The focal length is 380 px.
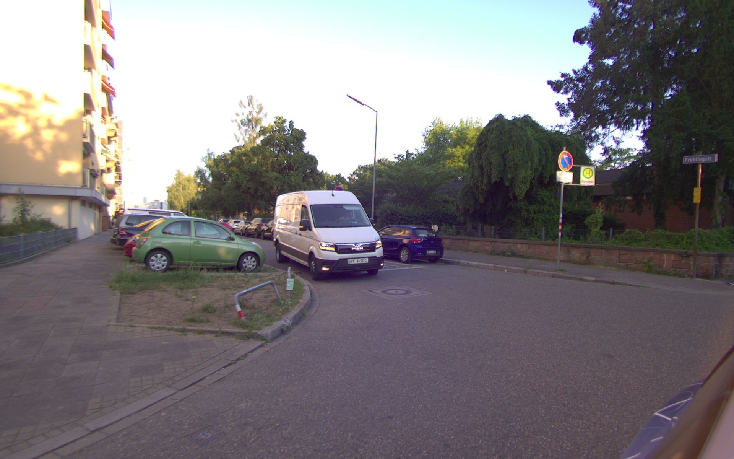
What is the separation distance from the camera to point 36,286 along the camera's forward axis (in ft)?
23.9

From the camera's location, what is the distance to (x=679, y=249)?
11.0 meters

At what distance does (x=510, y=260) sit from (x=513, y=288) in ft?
19.3

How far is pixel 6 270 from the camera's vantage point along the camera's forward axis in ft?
29.2

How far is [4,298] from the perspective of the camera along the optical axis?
6315 mm

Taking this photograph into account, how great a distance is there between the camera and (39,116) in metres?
20.7

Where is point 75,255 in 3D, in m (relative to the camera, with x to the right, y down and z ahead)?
(-9.88, 1.01, 13.07)

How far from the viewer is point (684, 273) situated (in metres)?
10.8

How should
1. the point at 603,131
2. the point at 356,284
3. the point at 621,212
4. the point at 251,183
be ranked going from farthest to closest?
the point at 251,183 → the point at 621,212 → the point at 603,131 → the point at 356,284

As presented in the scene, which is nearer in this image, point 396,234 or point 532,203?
point 396,234

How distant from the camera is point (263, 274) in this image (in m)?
10.7

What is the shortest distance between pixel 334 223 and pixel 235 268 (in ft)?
11.0

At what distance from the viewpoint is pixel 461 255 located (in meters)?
15.9

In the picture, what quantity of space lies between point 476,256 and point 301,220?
807 centimetres

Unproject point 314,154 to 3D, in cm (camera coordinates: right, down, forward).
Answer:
(-553, -795, 4438)

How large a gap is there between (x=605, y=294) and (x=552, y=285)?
112 centimetres

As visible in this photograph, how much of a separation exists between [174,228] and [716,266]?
14851 mm

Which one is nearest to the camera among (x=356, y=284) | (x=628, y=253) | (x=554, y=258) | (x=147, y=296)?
(x=147, y=296)

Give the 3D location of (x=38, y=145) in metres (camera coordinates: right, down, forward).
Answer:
(-17.67, -4.20, 20.74)

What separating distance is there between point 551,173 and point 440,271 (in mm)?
8264

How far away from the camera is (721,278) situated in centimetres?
1026

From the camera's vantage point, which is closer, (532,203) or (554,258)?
(554,258)

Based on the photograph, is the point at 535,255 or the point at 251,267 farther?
the point at 535,255
